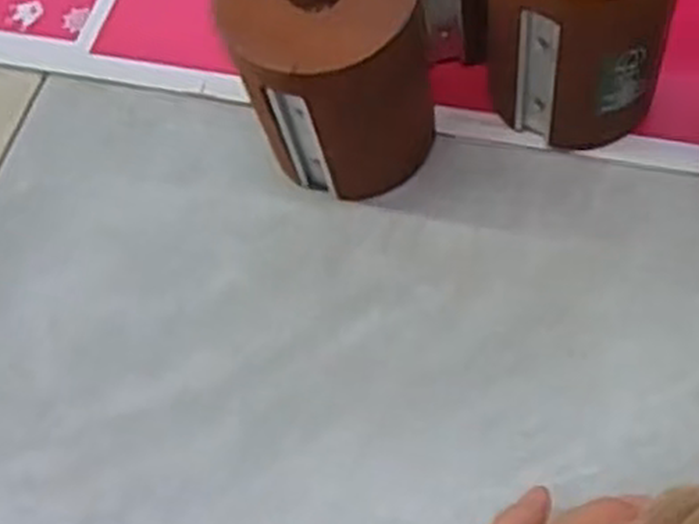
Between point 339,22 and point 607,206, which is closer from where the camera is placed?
point 339,22

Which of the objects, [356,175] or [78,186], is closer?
[356,175]

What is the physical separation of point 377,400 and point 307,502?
0.160ft

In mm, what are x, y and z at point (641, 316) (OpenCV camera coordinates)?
(124, 23, 397)

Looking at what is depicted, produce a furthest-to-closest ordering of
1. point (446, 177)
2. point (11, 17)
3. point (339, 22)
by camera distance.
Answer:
1. point (11, 17)
2. point (446, 177)
3. point (339, 22)

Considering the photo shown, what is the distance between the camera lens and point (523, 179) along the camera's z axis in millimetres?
438

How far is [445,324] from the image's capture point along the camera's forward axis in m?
0.410

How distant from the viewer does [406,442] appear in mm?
385

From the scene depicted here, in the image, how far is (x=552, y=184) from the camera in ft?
1.430

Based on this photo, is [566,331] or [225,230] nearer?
[566,331]

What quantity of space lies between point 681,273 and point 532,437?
0.099 m

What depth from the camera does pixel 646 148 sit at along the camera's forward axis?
43.5 cm

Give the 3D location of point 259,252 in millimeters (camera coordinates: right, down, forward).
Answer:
(-40, -4, 437)

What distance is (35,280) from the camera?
44.5 centimetres

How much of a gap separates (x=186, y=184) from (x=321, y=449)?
14.8 cm

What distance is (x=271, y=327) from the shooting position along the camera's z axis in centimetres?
41.6

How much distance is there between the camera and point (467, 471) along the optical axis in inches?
14.82

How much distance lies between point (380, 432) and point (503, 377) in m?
0.056

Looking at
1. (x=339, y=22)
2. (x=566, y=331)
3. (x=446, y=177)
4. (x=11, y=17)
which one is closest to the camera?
(x=339, y=22)

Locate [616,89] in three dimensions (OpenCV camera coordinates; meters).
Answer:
(0.114, -0.074, 0.401)

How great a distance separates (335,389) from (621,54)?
7.16 inches

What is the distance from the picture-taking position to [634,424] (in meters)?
0.376

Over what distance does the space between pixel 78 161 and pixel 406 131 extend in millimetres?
167
